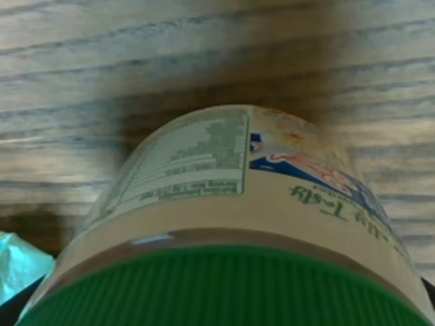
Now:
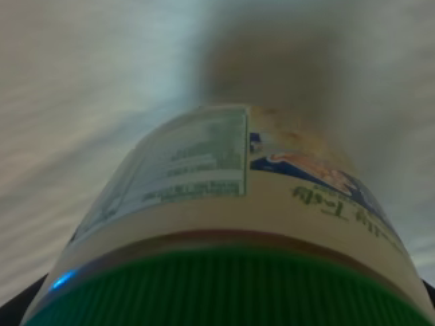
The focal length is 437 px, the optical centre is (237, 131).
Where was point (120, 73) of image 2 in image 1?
out of view
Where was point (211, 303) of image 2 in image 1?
on the gripper
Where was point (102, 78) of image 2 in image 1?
out of view
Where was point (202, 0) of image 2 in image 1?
out of view
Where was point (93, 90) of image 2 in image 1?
out of view
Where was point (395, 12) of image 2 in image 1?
out of view
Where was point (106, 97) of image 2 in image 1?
out of view
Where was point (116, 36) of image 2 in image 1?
out of view
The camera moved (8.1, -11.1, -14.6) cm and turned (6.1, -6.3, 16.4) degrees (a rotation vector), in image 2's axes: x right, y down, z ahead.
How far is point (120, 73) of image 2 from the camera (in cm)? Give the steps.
Match in image 1: out of view, so can't triangulate
Estimated depth ≈ 21.6 cm
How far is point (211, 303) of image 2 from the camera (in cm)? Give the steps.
Match in image 1: it moves with the camera, so can't triangulate
Estimated depth ≈ 4.9 cm
